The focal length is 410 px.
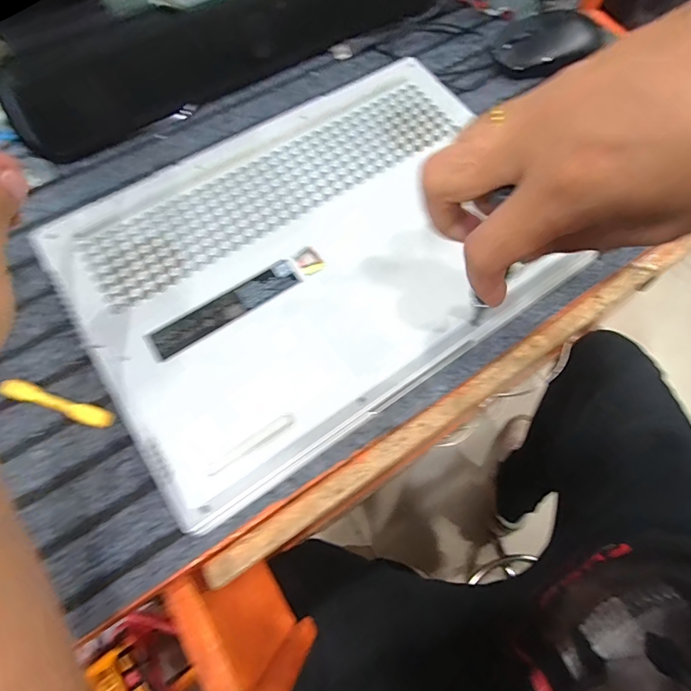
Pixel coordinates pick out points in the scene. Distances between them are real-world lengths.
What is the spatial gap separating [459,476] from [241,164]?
90.4 centimetres

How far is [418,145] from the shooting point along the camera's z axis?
337mm

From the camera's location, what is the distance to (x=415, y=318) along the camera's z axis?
28.7 cm

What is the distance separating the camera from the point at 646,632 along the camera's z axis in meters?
0.266

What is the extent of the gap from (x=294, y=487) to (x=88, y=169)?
336 millimetres

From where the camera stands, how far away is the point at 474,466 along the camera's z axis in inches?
39.91

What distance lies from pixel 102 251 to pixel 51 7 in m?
0.195

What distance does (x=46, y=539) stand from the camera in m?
0.275

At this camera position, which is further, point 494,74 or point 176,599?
point 494,74

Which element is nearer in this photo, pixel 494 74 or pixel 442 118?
pixel 442 118

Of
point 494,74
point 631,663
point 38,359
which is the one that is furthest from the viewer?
point 494,74

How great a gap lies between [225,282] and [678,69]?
0.878 ft

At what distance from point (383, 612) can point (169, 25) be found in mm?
579

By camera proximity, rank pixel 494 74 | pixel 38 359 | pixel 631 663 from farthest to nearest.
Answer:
pixel 494 74
pixel 38 359
pixel 631 663

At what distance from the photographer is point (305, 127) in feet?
1.150

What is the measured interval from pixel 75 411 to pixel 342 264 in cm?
20.9

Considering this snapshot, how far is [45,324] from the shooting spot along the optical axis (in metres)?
0.331

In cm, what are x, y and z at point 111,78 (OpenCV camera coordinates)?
(-18.6, -21.6, 34.3)

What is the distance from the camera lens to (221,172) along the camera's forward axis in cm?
33.7

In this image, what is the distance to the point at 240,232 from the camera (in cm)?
31.7

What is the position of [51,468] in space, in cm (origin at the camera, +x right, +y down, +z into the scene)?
(-19.2, 8.1, 29.2)

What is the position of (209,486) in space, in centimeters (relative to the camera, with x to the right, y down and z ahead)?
(-8.0, 8.4, 25.7)

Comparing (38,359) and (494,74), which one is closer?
(38,359)
